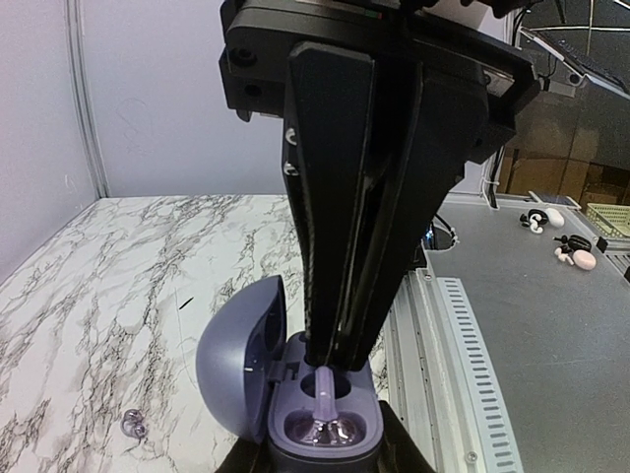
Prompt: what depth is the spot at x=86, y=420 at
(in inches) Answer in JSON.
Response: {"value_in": 10.2}

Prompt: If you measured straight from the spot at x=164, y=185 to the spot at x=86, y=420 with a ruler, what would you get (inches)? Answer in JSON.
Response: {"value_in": 25.5}

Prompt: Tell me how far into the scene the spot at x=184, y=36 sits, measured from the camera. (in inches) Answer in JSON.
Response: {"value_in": 23.4}

